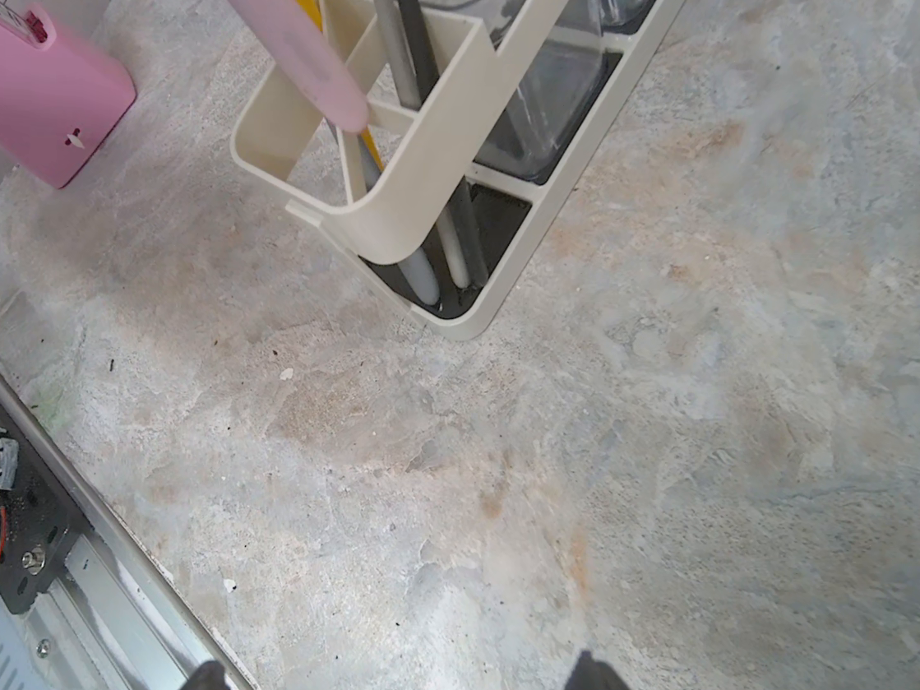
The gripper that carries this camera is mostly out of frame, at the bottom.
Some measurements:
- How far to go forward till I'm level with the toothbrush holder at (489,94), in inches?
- approximately 6.0 inches
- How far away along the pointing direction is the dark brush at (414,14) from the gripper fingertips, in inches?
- approximately 5.9 inches
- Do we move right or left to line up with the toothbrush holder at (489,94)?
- right
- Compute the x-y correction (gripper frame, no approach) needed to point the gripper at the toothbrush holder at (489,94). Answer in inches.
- 1.2 inches right, 3.2 inches up
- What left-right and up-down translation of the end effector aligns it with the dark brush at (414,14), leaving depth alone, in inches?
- 0.1 inches right, 4.1 inches up
